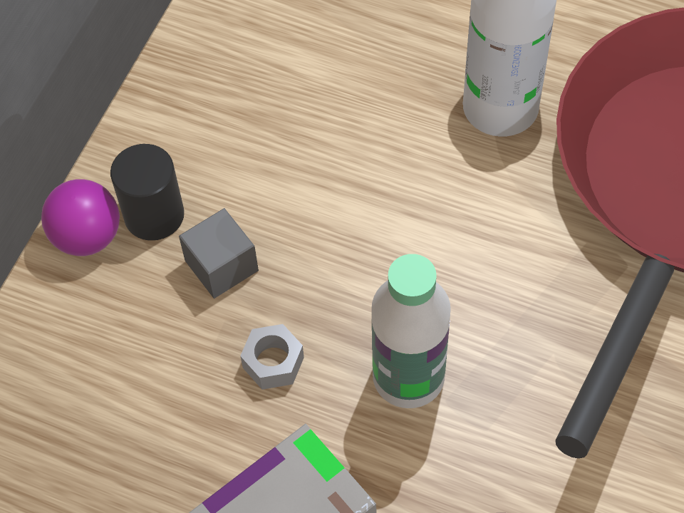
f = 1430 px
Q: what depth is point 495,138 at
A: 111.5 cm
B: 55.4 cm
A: A
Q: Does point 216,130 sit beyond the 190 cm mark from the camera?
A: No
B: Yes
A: A
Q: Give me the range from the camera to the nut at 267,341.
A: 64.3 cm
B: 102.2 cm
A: B
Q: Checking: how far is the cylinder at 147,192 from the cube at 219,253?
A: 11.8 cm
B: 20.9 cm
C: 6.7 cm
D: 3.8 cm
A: C
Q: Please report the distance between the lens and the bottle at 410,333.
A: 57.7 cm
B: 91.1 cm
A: B
